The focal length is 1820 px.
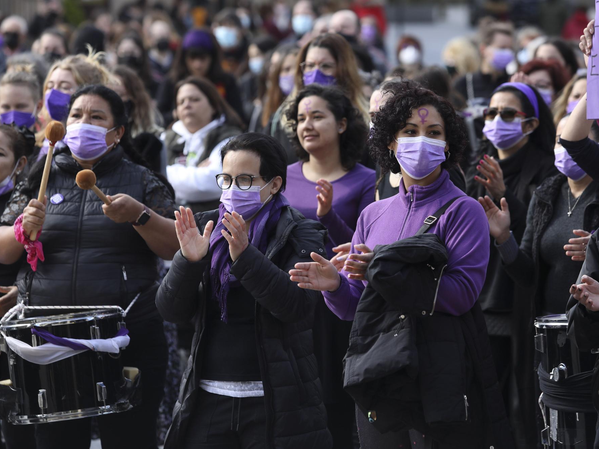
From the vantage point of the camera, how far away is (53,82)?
1297 centimetres

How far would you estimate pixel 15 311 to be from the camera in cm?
961

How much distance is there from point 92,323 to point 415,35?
3875 cm

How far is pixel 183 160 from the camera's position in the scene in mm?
14579

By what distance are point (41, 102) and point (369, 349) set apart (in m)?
6.53

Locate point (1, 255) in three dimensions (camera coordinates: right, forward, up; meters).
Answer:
(-1.68, 10.21, -0.17)

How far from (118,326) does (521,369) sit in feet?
9.38

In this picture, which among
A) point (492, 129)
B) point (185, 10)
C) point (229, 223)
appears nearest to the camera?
point (229, 223)

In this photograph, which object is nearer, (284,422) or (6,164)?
(284,422)

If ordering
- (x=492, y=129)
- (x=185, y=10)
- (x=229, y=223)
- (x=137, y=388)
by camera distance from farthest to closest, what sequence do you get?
1. (x=185, y=10)
2. (x=492, y=129)
3. (x=137, y=388)
4. (x=229, y=223)

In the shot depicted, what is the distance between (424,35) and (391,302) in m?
42.2

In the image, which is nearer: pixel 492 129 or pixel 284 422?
pixel 284 422

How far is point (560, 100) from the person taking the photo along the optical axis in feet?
43.5

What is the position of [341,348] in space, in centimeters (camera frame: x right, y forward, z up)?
(25, 1099, -75)

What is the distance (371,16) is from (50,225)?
905 inches

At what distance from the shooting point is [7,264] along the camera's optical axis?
1073cm

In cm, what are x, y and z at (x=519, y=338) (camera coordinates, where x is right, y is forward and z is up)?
(135, 1112, -70)

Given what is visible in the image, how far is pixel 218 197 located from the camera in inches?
533

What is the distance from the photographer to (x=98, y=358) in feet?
30.3

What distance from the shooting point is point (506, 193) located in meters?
11.2

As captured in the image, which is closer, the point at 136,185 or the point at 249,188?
the point at 249,188

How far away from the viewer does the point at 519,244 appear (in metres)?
11.3

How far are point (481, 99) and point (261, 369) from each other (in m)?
9.35
